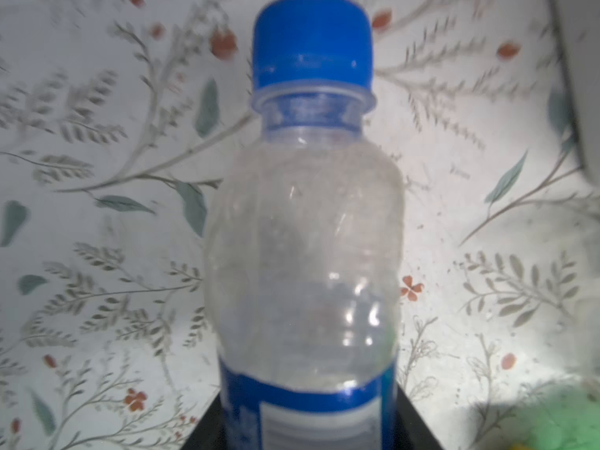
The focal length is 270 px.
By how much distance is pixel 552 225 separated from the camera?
0.121 metres

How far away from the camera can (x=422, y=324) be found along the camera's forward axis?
0.132 m

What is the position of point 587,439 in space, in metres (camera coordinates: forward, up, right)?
(0.118, -0.094, 0.135)

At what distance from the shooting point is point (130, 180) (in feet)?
0.534

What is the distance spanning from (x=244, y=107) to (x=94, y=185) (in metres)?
0.104

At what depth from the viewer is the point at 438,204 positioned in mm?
130

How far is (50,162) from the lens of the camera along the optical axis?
173 mm

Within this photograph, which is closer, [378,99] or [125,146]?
[378,99]

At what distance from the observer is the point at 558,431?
120mm

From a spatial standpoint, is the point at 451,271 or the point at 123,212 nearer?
the point at 451,271

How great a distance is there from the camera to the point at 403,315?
13.4cm

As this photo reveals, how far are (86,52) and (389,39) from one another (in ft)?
0.587

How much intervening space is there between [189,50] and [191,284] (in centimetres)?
12.6

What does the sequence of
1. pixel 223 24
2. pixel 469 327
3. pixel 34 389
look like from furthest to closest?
pixel 34 389
pixel 223 24
pixel 469 327

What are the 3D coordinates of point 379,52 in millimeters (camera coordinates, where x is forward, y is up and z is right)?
(136, 82, 41)

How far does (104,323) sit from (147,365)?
0.119 ft

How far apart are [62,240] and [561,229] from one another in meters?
0.276

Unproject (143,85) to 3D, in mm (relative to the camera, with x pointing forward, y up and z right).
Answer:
(161, 76, -91)

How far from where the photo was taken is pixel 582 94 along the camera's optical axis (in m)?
0.112

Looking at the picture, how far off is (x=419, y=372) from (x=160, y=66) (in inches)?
8.37

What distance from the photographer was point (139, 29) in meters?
0.161

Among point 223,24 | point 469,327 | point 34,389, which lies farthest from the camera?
point 34,389
